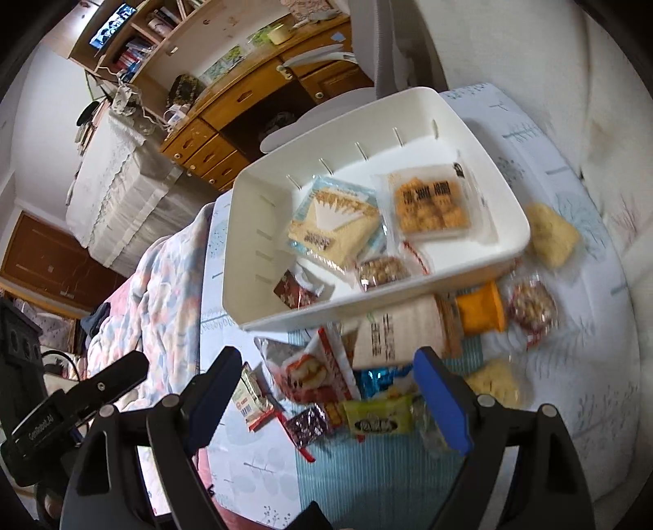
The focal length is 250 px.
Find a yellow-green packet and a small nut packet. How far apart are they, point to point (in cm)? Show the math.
Yellow-green packet: at (378, 420), depth: about 20.9 cm
Small nut packet: at (382, 271), depth: about 23.8 cm
Offset in the image plane: about 14.2 cm
Depth offset = 23.8 - 20.9 = 2.9 cm
Straight-line distance = sqrt(offset in the image plane^2 + depth offset^2) = sqrt(14.2^2 + 2.9^2) = 14.5 cm
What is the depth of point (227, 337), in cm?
37.0
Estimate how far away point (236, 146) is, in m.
1.156
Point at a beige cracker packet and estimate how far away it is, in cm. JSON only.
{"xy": [335, 228], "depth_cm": 29.0}
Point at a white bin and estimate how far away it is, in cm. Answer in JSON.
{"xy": [261, 228], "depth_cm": 36.0}
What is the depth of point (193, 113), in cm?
92.2
